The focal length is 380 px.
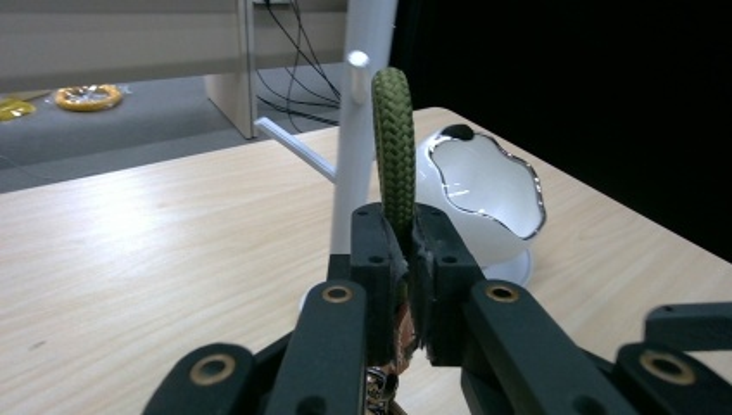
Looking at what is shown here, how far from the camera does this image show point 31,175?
138.2cm

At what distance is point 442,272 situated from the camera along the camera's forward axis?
77 millimetres

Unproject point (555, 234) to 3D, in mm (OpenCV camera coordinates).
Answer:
(219, 31, 432)

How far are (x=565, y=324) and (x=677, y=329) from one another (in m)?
0.18

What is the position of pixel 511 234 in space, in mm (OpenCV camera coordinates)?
(113, 21, 290)

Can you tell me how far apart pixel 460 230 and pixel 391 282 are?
0.22 meters

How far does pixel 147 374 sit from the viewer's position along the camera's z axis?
24.6cm

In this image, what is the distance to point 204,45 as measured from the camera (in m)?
1.45

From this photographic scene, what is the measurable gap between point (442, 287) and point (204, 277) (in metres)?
0.28

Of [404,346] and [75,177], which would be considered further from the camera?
[75,177]

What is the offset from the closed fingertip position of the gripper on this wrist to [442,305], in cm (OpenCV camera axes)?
(0.7, 1.3, -3.5)

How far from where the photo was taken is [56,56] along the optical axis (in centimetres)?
119.3

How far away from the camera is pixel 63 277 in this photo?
296 mm

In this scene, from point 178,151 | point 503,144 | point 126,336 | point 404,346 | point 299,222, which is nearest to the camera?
point 404,346

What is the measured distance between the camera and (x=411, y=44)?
1383 mm

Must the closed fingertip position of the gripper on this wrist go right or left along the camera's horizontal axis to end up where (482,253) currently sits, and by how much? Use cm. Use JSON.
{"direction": "right", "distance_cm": 8.4}

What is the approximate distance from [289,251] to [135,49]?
1355 millimetres

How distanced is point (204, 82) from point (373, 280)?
227.4cm

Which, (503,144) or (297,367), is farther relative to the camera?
(503,144)

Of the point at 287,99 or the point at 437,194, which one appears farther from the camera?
the point at 287,99

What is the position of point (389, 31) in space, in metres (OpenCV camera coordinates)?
(0.010, -0.076, 0.162)

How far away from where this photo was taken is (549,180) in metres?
0.53

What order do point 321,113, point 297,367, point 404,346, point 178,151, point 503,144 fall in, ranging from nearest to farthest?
1. point 297,367
2. point 404,346
3. point 503,144
4. point 178,151
5. point 321,113

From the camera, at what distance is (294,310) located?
0.990ft

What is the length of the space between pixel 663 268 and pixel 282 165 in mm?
456

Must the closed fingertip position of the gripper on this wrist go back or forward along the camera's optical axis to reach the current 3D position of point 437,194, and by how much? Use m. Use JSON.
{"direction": "forward", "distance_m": 0.178}

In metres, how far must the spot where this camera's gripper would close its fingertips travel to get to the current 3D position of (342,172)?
0.10
